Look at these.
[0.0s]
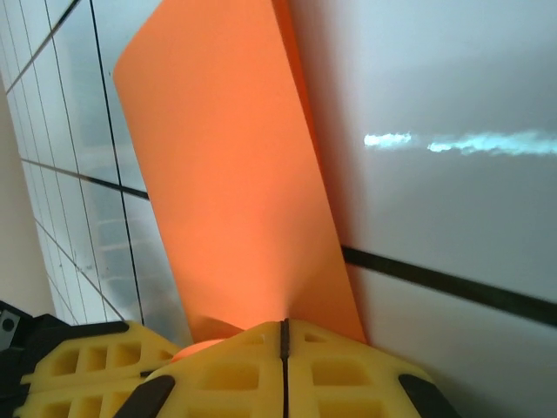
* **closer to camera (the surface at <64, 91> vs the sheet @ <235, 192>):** The sheet @ <235, 192>
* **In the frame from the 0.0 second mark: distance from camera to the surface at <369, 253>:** 72 mm
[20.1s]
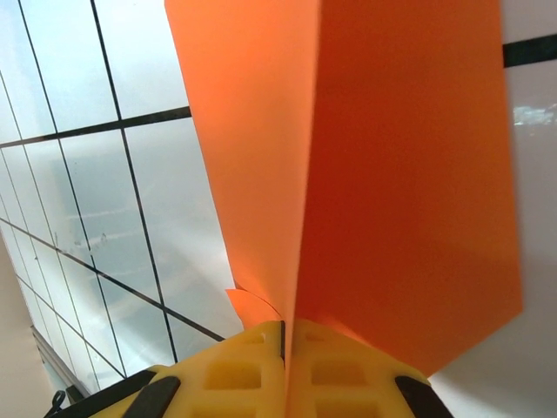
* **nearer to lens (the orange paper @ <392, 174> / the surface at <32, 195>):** The orange paper @ <392, 174>
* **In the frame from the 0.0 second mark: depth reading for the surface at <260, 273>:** 101 mm
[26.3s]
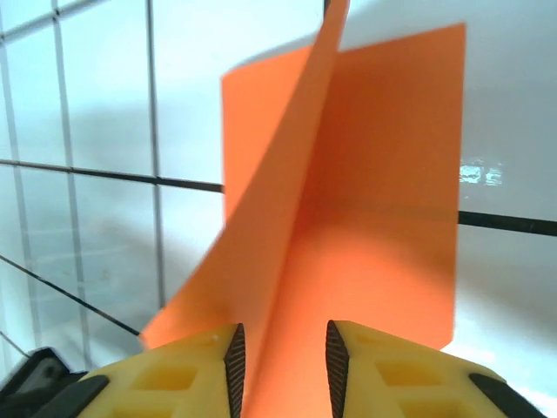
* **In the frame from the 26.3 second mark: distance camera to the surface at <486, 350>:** 102 mm
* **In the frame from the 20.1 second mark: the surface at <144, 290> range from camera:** 204 mm
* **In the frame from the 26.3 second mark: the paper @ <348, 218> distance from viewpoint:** 122 mm
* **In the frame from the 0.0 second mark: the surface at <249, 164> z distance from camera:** 94 mm
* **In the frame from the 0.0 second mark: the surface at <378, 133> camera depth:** 64 mm
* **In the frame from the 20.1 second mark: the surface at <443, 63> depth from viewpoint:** 64 mm
